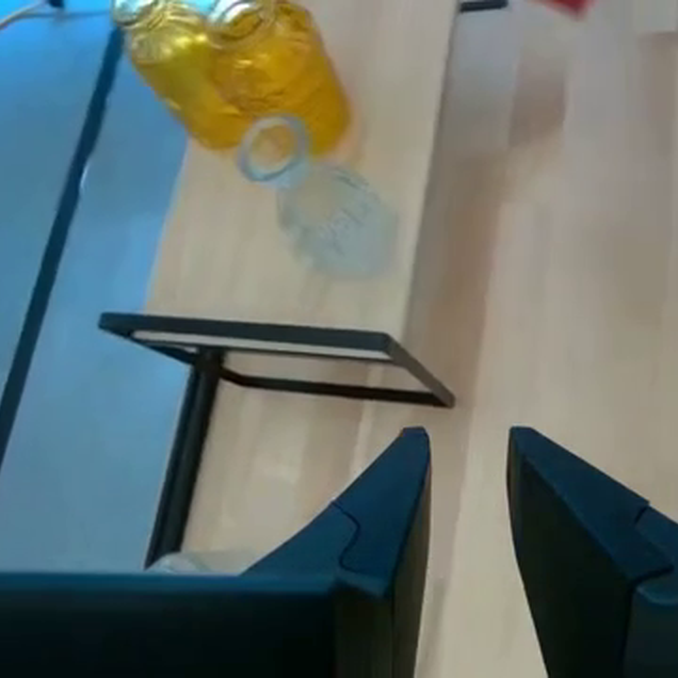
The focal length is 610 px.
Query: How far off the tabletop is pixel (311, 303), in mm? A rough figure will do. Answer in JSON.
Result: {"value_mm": 147}
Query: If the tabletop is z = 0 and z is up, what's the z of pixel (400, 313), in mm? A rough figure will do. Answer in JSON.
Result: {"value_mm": 147}
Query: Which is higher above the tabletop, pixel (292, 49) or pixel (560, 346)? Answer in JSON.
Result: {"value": "pixel (292, 49)"}
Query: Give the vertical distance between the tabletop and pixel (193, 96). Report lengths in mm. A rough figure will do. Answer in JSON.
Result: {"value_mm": 205}
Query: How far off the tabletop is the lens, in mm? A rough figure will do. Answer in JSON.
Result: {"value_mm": 484}
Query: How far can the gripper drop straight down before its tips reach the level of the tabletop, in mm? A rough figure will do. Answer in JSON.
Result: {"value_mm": 375}
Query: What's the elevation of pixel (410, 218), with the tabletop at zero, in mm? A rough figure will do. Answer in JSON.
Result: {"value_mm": 146}
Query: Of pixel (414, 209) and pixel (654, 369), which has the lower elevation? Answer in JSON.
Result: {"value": "pixel (654, 369)"}
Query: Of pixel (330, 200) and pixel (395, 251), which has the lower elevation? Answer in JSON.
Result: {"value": "pixel (395, 251)"}
